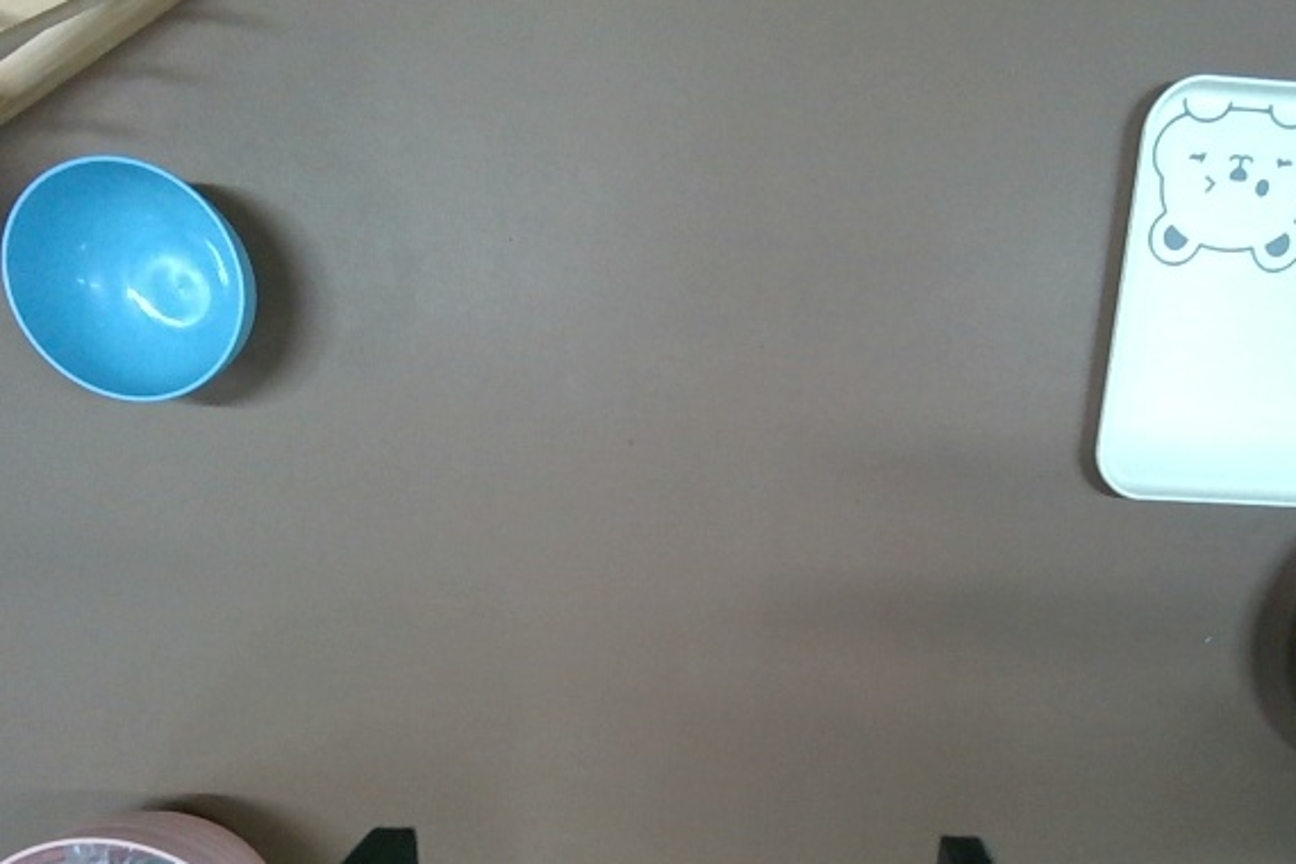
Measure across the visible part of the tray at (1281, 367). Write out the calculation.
Actual size ≈ 26.9 cm
Opposite edges: (1274, 502), (1294, 82)
Apparent size = √((1294 - 1274)² + (502 - 82)²) = 420 px
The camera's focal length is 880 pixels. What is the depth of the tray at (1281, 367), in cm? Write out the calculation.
Distance = focal length × actual size / apparent size = 880 × 26.9 / 420 = 56.4 cm
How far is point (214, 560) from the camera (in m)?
0.592
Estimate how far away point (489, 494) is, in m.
0.590
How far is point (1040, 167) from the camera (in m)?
0.558
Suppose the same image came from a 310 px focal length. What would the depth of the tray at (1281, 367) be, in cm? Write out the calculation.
Distance = focal length × actual size / apparent size = 310 × 26.9 / 420 = 19.9 cm
